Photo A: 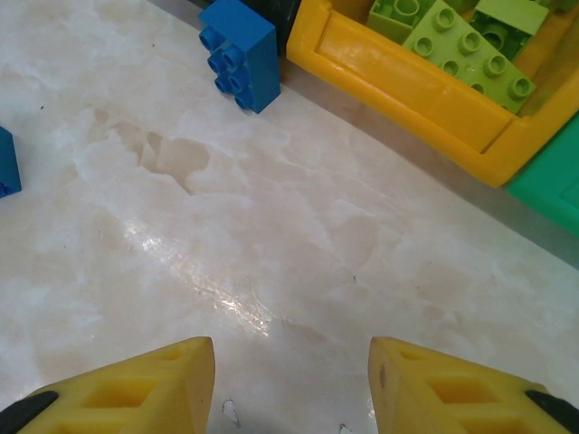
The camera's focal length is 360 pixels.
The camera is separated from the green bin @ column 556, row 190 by fourteen centimetres.
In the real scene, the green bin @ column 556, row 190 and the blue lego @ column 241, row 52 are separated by fourteen centimetres, point to point.
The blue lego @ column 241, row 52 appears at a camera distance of sixteen centimetres.
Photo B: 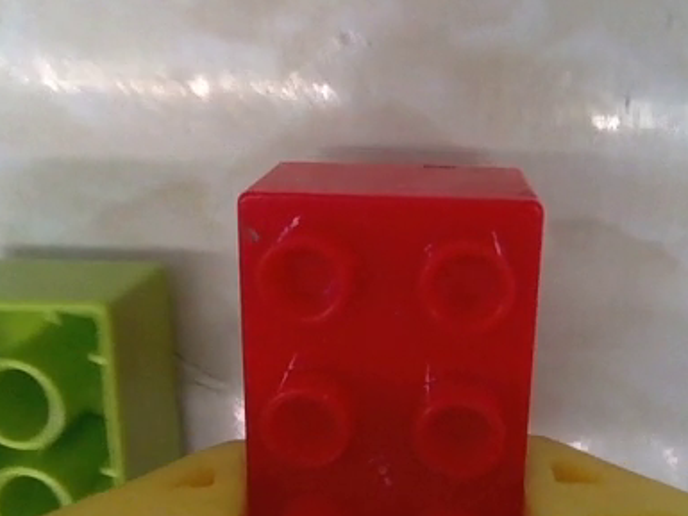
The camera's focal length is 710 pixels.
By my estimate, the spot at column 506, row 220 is seven centimetres from the camera.
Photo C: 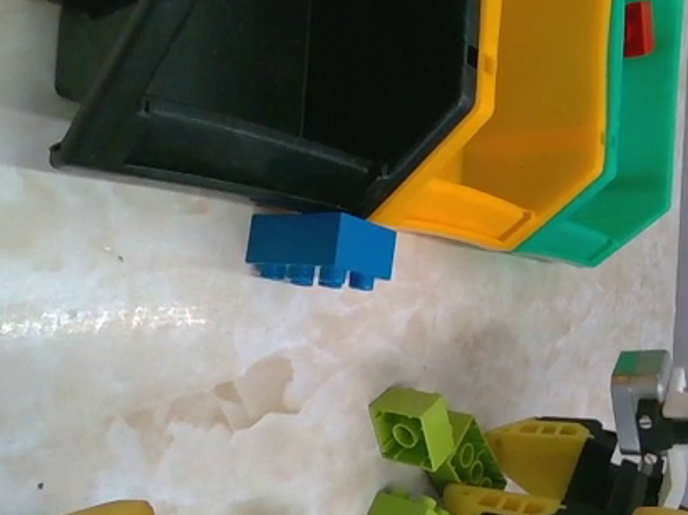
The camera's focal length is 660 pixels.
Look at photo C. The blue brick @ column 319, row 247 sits twenty-three centimetres from the camera.
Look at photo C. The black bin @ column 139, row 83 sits sixteen centimetres from the camera.
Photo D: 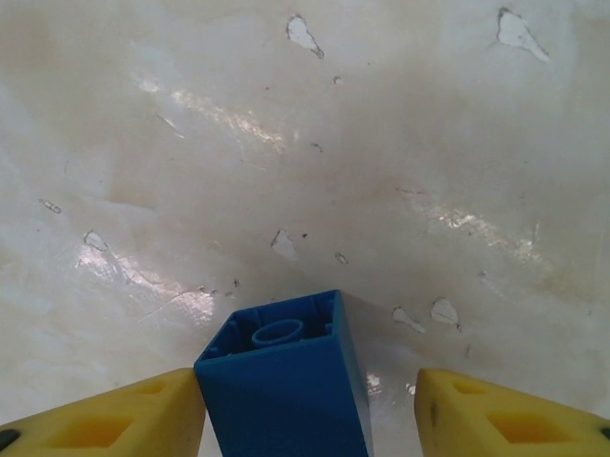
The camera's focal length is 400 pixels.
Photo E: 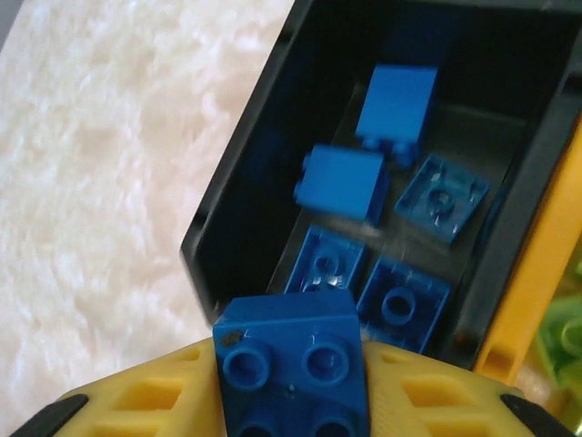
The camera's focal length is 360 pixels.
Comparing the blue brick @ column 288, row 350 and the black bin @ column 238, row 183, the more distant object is the black bin.
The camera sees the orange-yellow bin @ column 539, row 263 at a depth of ten centimetres.
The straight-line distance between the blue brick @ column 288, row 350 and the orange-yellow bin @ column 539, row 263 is eight centimetres.
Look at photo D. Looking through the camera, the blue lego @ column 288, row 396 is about eight centimetres away.
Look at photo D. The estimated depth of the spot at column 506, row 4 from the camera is ten centimetres.
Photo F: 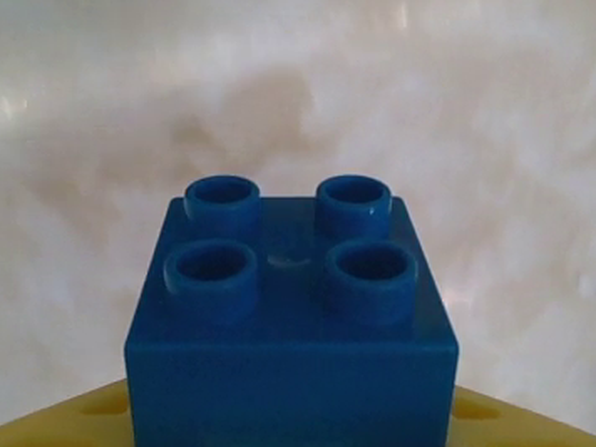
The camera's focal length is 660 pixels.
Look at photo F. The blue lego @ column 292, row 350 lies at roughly seven centimetres from the camera.
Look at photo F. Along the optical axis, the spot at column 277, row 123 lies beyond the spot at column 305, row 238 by ten centimetres.
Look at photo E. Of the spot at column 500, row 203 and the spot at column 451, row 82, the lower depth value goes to the spot at column 500, row 203.
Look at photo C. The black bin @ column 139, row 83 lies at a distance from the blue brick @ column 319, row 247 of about nine centimetres.
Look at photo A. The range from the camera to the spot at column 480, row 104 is fifteen centimetres.
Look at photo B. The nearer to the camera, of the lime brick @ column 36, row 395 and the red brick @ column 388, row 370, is the red brick.
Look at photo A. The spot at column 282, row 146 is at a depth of nineteen centimetres.
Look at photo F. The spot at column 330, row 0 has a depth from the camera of seventeen centimetres.
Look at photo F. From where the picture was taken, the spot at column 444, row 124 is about nineteen centimetres away.
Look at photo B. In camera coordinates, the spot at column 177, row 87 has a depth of ten centimetres.
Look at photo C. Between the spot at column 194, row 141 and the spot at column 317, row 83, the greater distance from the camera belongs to the spot at column 317, row 83.
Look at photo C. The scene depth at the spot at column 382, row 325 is thirty-two centimetres.
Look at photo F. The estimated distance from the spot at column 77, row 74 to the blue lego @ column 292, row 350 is twelve centimetres.
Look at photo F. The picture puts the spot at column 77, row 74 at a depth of sixteen centimetres.
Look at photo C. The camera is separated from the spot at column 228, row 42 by twenty-five centimetres.
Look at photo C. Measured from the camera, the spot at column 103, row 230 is twenty-two centimetres away.
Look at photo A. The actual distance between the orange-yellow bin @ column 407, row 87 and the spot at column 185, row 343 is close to fourteen centimetres.
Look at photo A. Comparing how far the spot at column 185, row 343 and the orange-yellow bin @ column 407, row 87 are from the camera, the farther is the orange-yellow bin @ column 407, row 87.
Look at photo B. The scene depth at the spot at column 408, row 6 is ten centimetres.
